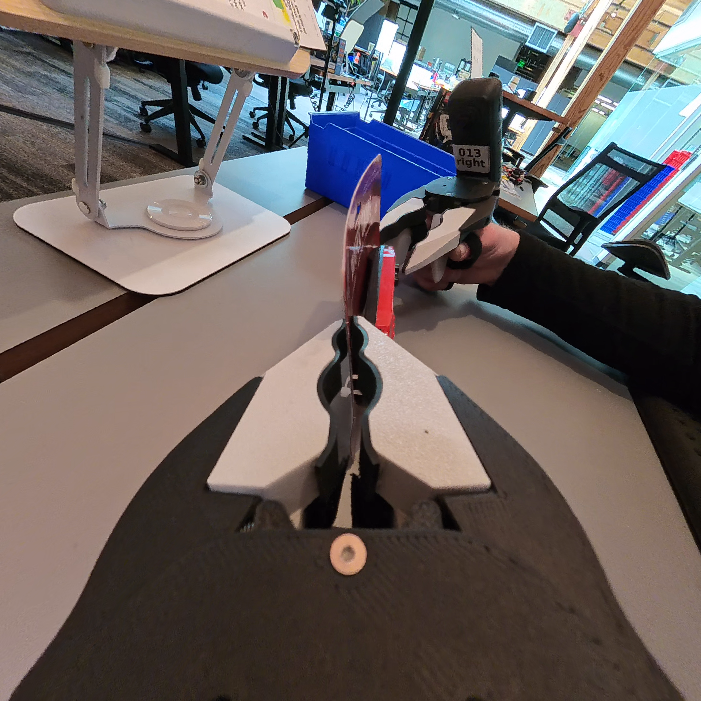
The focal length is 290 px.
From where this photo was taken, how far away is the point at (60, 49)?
about 294.8 centimetres
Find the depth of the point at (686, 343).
about 33.1 centimetres
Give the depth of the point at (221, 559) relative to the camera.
about 4.9 centimetres
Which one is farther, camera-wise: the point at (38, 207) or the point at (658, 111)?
the point at (658, 111)
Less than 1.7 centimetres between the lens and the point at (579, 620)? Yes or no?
no
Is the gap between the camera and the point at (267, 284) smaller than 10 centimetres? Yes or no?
no
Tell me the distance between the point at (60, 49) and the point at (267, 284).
about 486.2 centimetres
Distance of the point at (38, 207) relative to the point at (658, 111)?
about 664.7 centimetres
